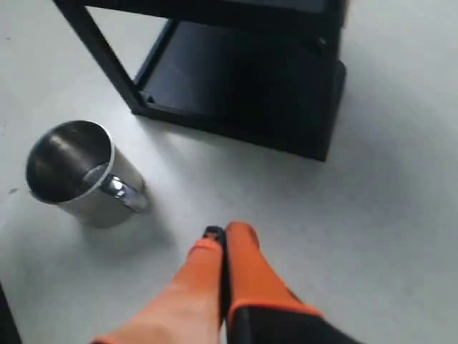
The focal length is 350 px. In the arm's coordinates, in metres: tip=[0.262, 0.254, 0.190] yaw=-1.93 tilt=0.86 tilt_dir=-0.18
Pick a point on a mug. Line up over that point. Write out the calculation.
Mug: at (75, 173)
Where the gripper would land: (271, 309)
Gap right in the image ≈ -0.201 m
Gap up in the image ≈ 0.134 m
Image right, in the arm's axes = (cos(yaw), sin(yaw)) = (cos(-1.93), sin(-1.93)) = (-0.352, -0.936)
Image up, in the arm's axes = (-sin(yaw), cos(yaw)) = (0.936, -0.352)
Move = gap right × image right + gap up × image up = -0.201 × (-0.352, -0.936) + 0.134 × (0.936, -0.352) = (0.196, 0.141) m
Goal = tip + move = (0.262, 0.254) + (0.196, 0.141) = (0.458, 0.395) m
Distance to move = √(0.196² + 0.141²) = 0.241 m
Lined up before the move (within 0.02 m)? 0.241 ≥ 0.02, so no
